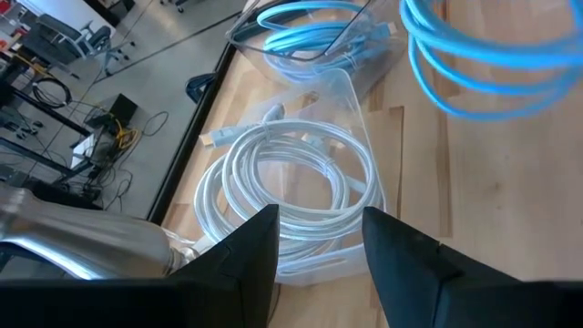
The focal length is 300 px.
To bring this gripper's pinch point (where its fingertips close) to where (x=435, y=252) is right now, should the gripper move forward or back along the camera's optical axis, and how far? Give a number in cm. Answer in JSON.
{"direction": "back", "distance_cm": 4.0}

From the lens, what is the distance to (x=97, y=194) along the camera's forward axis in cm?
252.1

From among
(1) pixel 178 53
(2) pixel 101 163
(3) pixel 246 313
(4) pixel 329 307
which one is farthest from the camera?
(1) pixel 178 53

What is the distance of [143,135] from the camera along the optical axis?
270.4cm

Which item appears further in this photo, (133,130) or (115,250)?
(133,130)

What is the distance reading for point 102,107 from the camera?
3.067 meters

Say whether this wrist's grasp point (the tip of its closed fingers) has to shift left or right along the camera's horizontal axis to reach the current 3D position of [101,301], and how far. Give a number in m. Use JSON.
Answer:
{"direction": "left", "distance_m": 0.034}

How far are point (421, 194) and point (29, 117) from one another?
405.4 cm

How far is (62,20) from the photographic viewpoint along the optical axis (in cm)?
392.1

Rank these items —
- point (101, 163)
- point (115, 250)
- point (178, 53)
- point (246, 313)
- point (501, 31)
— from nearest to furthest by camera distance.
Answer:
1. point (246, 313)
2. point (115, 250)
3. point (501, 31)
4. point (101, 163)
5. point (178, 53)

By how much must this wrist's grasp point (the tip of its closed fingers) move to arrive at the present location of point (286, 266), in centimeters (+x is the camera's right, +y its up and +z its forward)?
(-1.6, -5.5, 11.2)

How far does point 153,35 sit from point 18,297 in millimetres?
5154

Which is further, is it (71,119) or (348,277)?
(71,119)

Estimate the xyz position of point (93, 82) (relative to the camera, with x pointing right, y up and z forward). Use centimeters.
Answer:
(-290.9, 123.6, 423.0)

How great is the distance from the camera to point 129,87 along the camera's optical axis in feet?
11.824

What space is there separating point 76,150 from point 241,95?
120.45 inches

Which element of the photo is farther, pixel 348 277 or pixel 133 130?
pixel 133 130

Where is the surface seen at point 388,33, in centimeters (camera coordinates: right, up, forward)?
(11.9, 16.9, 36.9)

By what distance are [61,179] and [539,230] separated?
3.387m

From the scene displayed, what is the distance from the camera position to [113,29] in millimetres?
4444

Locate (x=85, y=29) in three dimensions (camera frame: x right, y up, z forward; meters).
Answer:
(-2.961, 1.958, 4.133)

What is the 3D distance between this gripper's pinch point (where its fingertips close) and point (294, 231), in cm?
11.6

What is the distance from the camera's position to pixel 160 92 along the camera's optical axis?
10.013 ft

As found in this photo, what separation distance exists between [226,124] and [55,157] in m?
3.421

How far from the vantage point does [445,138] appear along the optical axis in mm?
295

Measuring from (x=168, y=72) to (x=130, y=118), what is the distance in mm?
654

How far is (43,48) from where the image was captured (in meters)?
3.821
